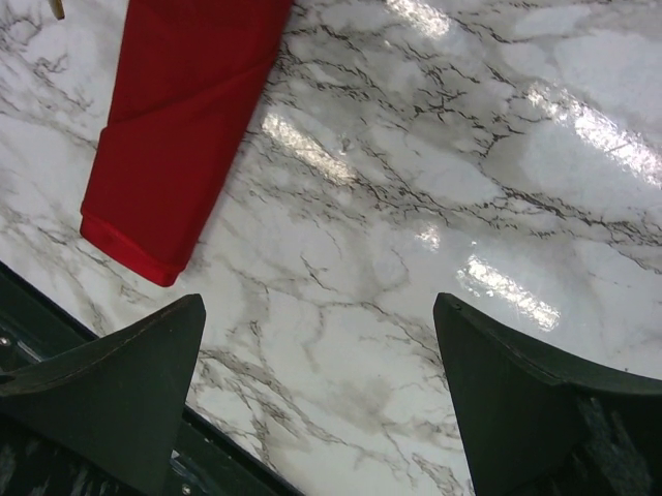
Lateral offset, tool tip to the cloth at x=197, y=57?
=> left: 0.066 m
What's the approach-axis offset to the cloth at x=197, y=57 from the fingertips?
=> 0.138 m
